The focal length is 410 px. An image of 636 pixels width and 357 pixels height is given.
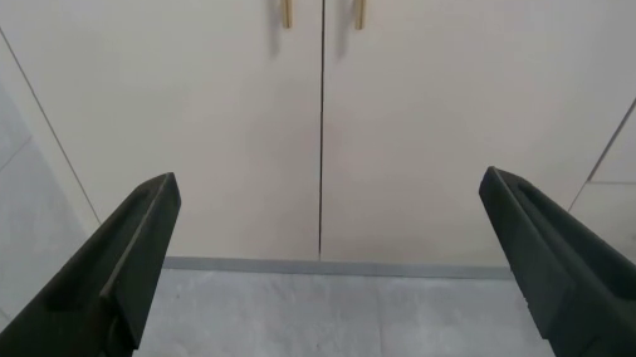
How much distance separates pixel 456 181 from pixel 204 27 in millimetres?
412

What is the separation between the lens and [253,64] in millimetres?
504

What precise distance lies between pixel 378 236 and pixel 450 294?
24.0 cm

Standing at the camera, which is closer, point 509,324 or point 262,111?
point 262,111

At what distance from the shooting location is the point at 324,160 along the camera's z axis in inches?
23.60

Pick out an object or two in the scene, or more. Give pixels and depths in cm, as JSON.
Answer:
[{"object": "cabinet doors", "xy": [322, 122], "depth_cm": 55.7}]

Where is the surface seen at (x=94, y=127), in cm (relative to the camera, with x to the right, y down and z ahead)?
(-31.8, -7.3, 56.3)

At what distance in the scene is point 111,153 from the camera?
0.593m

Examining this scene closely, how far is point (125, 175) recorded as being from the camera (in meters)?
0.619

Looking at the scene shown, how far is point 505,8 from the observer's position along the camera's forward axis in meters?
0.460

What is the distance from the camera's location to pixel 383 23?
1.548 ft

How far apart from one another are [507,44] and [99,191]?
61.9 centimetres

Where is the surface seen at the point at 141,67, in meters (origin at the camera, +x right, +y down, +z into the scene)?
(-0.223, -0.140, 0.506)

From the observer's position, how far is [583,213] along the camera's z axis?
658mm

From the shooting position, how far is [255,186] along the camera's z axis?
633mm

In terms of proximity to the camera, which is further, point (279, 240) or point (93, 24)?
point (279, 240)

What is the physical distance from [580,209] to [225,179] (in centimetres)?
55.9

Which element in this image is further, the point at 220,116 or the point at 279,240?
the point at 279,240
